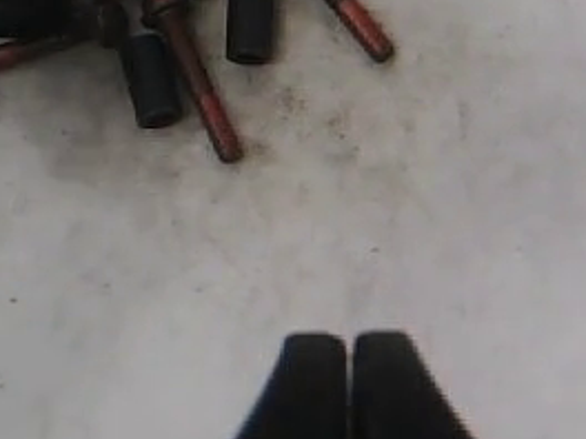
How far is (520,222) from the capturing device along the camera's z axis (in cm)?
38.7

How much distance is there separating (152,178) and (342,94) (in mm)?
81

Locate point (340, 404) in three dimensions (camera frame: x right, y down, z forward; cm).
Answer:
(0.4, 1.6, 10.0)

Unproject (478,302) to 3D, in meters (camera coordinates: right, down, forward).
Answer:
(0.065, 0.029, 0.386)

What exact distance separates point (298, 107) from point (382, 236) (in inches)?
2.37

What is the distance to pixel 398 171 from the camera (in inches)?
15.80

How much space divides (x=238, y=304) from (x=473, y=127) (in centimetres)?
10.9

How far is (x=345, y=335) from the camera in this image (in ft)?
1.301

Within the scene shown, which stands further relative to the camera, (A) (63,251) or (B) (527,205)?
(A) (63,251)

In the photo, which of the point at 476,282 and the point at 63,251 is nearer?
the point at 476,282

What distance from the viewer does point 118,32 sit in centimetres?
43.3

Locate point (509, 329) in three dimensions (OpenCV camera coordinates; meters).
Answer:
(0.075, 0.038, 0.382)

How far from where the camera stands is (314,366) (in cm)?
10.8

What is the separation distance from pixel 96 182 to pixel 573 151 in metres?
0.183

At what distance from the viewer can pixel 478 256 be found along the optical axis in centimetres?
38.9

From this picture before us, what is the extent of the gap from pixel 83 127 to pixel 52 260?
0.053 metres

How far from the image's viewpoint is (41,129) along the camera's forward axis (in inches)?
17.40

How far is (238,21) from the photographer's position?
412mm

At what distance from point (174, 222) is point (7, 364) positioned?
0.269 feet

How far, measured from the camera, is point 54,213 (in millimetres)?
434
